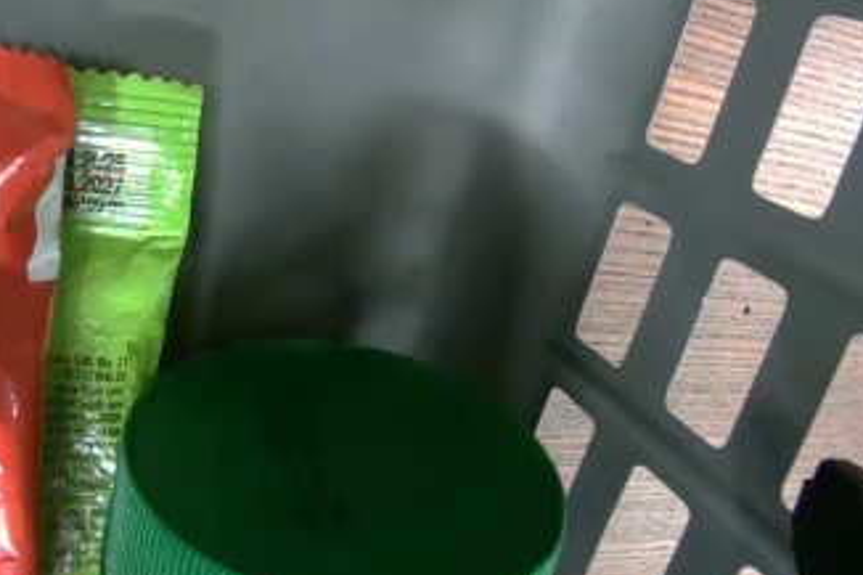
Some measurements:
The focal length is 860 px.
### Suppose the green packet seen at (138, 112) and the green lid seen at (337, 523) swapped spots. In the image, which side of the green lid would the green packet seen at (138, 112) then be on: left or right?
right

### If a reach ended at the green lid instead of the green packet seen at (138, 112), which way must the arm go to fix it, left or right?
left

